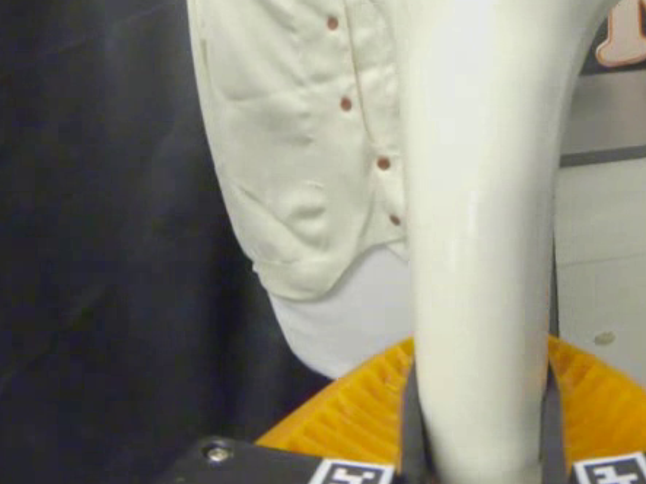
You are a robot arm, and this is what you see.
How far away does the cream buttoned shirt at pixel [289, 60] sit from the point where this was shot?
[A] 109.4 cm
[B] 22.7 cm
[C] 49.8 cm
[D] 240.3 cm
[C]
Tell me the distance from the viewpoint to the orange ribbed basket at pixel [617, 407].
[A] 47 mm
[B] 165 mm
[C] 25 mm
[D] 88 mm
[D]
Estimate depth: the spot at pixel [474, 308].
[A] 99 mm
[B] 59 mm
[A]
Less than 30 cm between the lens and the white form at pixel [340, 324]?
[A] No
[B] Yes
[A]
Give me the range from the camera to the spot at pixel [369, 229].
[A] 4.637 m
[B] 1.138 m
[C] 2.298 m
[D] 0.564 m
[D]
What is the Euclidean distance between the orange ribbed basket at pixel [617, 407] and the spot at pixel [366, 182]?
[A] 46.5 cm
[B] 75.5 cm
[A]
